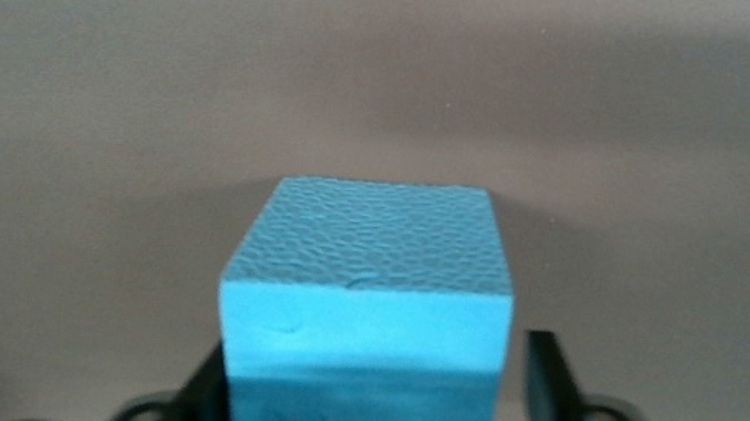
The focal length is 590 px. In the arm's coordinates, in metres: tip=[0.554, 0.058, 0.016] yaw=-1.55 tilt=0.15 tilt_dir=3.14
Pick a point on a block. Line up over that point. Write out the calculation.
Block: pixel (363, 351)
Where the gripper would land: (396, 354)
Error right in the image ≈ -0.004 m
Error up in the image ≈ 0.027 m
Image right, in the arm's axes = (cos(yaw), sin(yaw)) = (cos(-1.55), sin(-1.55)) = (0.021, -1.000)
Image up, in the arm's axes = (-sin(yaw), cos(yaw)) = (1.000, 0.021)
Move = error right × image right + error up × image up = -0.004 × (0.021, -1.000) + 0.027 × (1.000, 0.021) = (0.027, 0.005) m
New position = tip + move = (0.554, 0.058) + (0.027, 0.005) = (0.581, 0.063) m
Length of the move = √(0.027² + 0.005²) = 0.027 m
Lined up already (within 0.02 m)? 0.027 ≥ 0.02, so no
